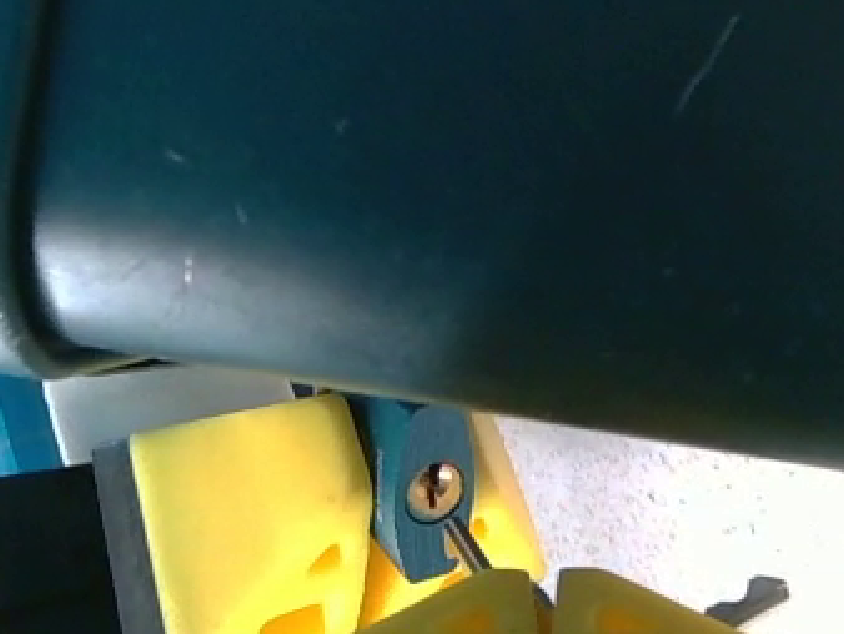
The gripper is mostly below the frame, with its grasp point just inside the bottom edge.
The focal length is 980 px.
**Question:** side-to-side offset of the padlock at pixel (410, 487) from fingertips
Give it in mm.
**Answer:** 17mm to the left to line up with the padlock at pixel (410, 487).

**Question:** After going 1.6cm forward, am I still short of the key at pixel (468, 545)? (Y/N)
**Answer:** Y

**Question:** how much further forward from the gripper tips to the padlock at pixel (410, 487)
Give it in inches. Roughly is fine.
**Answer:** About 1in.

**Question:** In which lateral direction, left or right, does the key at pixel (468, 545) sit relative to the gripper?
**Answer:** That's left.

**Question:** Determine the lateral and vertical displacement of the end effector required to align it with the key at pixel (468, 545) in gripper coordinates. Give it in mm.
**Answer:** In the end effector's frame, pointing the fingers straight at the key at pixel (468, 545) calls for a shift of 10mm to the left and 21mm down.

